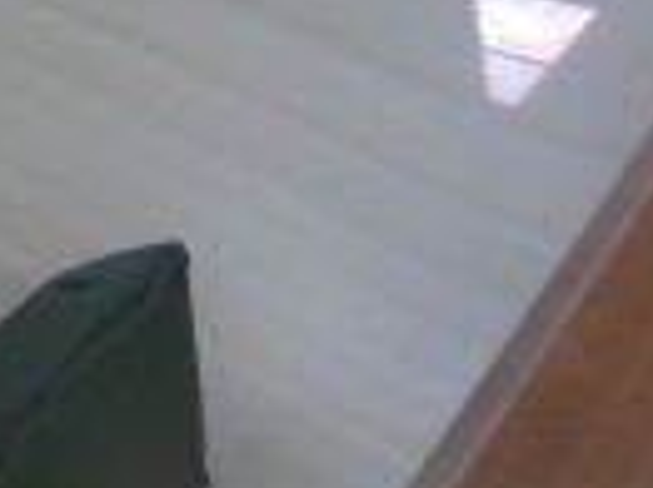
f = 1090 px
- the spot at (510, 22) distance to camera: 168 mm
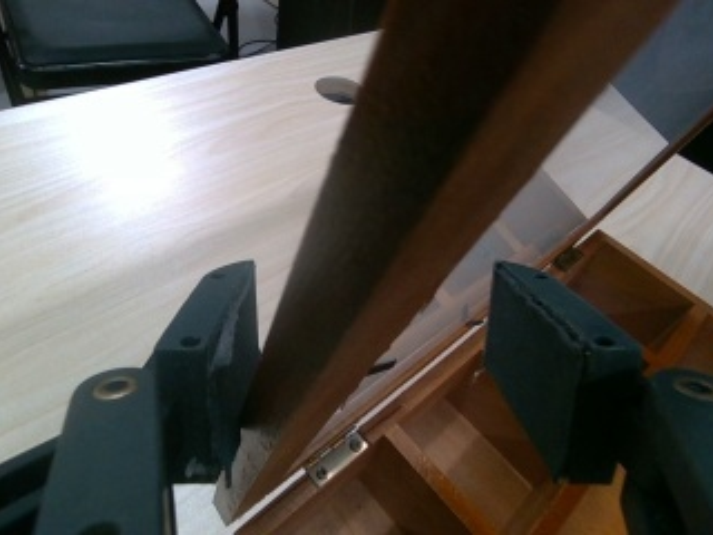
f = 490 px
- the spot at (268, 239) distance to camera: 303 mm
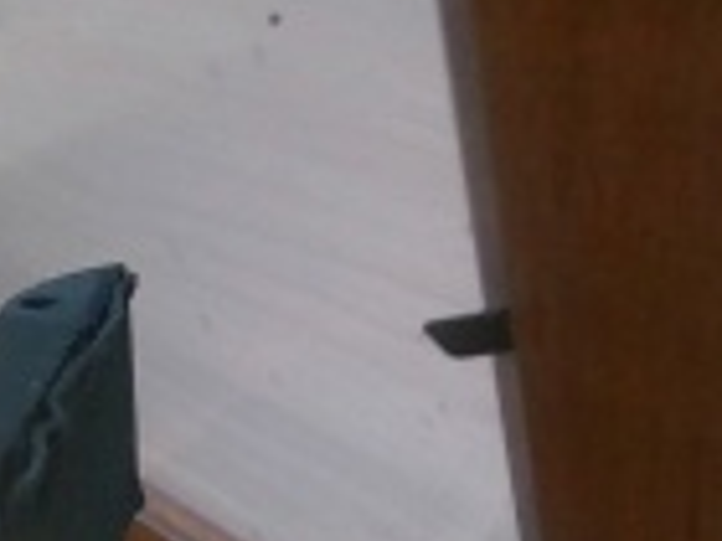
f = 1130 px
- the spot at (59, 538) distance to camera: 77 mm
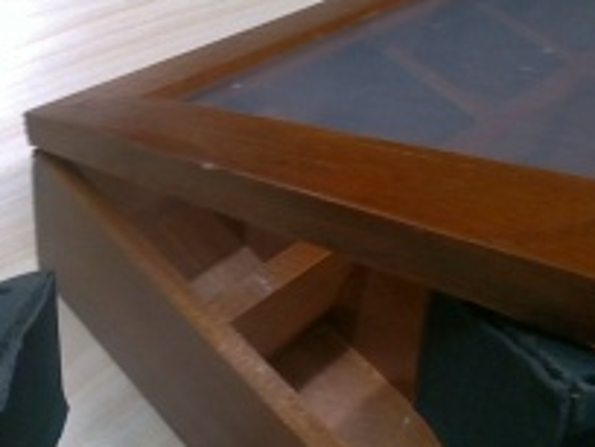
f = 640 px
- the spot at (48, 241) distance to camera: 174 mm
